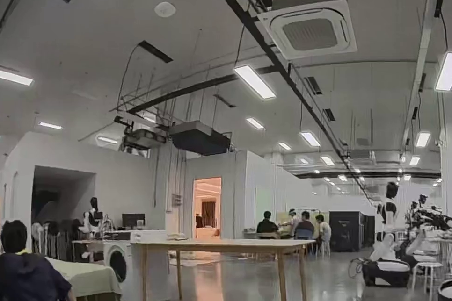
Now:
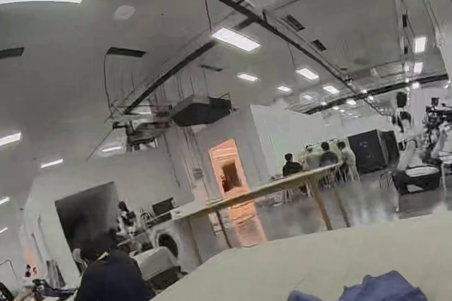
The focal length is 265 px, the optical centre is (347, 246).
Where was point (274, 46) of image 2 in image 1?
[288, 101]
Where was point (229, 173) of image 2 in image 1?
[207, 210]
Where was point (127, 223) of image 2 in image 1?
[92, 221]
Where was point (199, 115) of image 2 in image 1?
[196, 143]
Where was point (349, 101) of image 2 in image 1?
[341, 176]
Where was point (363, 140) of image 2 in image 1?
[344, 219]
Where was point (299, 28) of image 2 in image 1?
[316, 92]
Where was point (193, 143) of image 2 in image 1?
[182, 168]
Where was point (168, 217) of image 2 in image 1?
[127, 237]
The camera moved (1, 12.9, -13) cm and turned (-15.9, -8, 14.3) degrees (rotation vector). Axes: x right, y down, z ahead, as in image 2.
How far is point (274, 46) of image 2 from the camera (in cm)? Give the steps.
Same point in image 1: (288, 101)
Lens distortion: too large to triangulate
Estimated depth ≈ 635.6 cm
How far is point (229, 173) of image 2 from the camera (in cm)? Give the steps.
Same point in image 1: (207, 210)
Lens distortion: too large to triangulate
Estimated depth ≈ 744.5 cm
